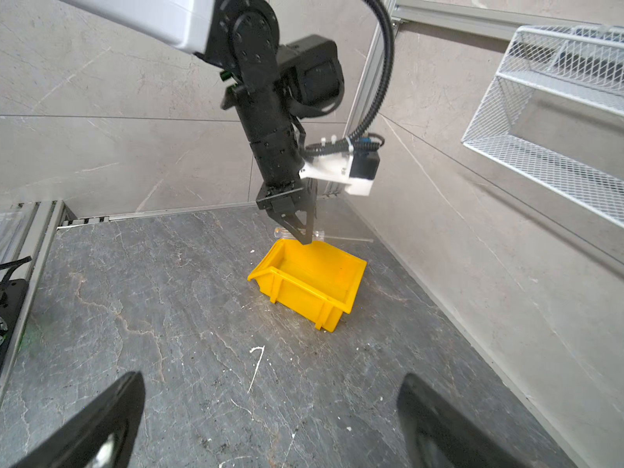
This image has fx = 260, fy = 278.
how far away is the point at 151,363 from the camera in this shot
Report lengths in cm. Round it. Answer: It's about 35 cm away.
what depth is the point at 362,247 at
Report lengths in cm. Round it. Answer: Estimated at 65 cm.
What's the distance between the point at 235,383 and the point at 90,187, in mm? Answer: Best guess: 509 mm.
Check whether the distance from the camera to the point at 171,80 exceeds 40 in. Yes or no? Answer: no
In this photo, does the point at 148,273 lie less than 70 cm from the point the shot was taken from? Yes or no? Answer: yes
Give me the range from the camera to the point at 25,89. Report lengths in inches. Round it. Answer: That's 16 in.
